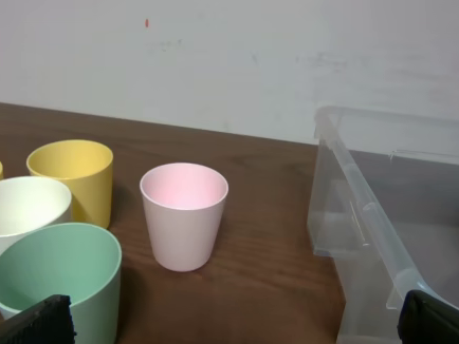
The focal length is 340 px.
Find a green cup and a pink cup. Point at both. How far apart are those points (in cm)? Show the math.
Green cup: at (63, 261), depth ≈ 25.4 cm
Pink cup: at (183, 188), depth ≈ 34.2 cm
Gap across the image ≈ 9.5 cm
Depth gap = 34.2 − 25.4 = 8.8 cm
Straight-line distance = √(gap across the image² + depth gap²) = √(9.5² + 8.8²) = 12.9 cm
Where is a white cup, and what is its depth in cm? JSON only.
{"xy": [21, 204], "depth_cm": 29.1}
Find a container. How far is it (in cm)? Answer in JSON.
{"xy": [411, 173], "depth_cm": 38.9}
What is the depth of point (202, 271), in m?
0.335
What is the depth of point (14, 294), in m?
0.224
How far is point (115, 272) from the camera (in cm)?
21.6
